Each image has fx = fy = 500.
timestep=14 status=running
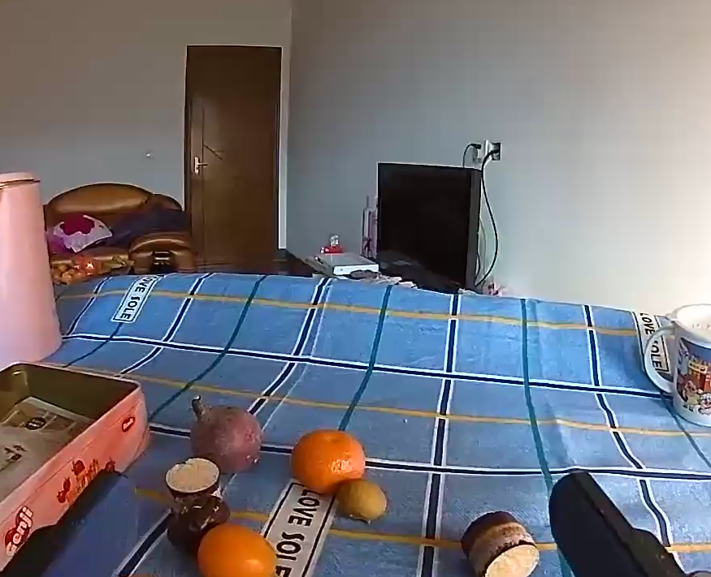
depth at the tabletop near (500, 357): 1.6 ft
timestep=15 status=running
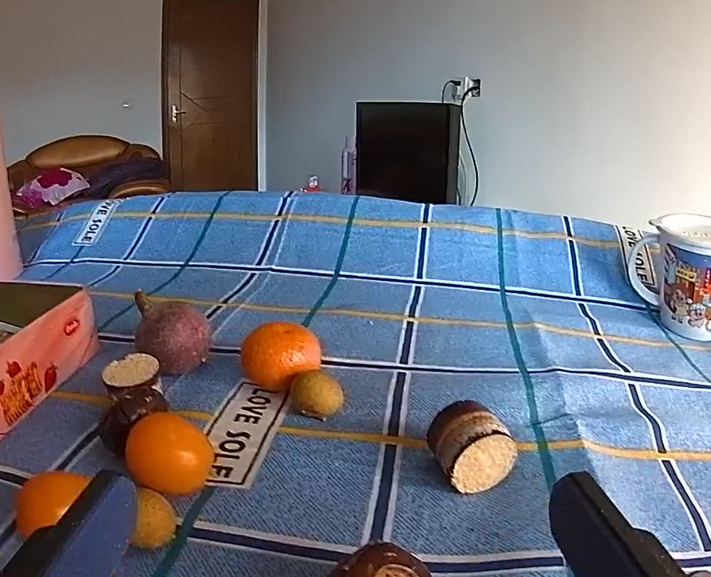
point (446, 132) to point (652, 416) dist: 5.1 ft
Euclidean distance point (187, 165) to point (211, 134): 1.2 ft
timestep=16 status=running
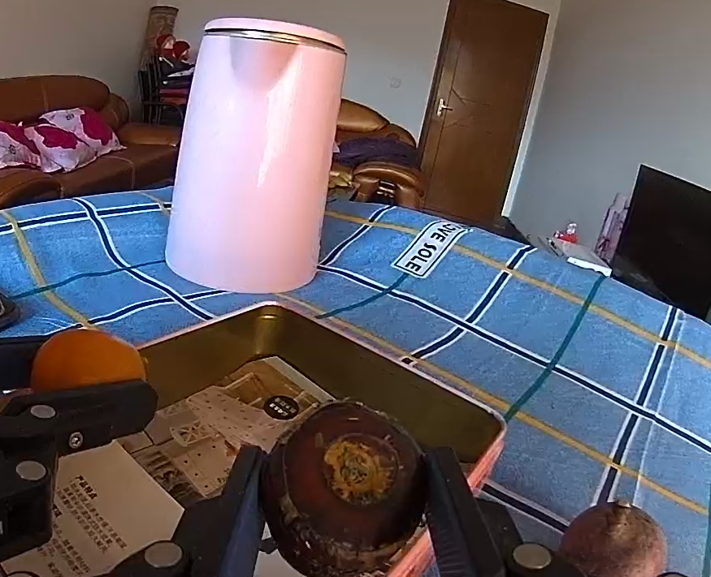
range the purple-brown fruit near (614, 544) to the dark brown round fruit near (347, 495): 0.4 ft
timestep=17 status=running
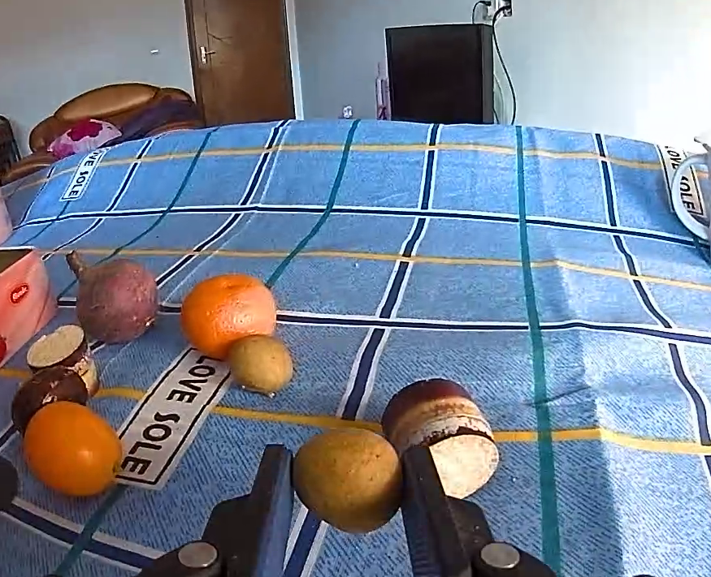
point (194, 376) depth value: 0.7 ft
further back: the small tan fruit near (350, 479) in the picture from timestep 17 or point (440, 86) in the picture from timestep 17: point (440, 86) in the picture from timestep 17
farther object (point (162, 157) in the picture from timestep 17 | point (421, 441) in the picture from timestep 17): point (162, 157) in the picture from timestep 17
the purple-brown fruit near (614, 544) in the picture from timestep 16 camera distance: 0.5 ft
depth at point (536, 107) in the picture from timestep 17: 5.0 ft
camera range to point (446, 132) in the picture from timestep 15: 5.5 ft
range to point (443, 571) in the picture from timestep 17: 0.2 ft
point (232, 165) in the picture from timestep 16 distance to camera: 1.2 ft
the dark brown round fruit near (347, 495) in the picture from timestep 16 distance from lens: 0.3 ft
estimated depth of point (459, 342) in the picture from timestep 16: 1.2 ft
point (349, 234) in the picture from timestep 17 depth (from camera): 1.2 ft
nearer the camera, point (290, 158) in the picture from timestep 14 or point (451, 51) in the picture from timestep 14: point (451, 51) in the picture from timestep 14
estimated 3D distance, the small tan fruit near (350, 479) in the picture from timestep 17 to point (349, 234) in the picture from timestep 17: 0.9 ft
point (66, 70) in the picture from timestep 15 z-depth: 11.3 ft
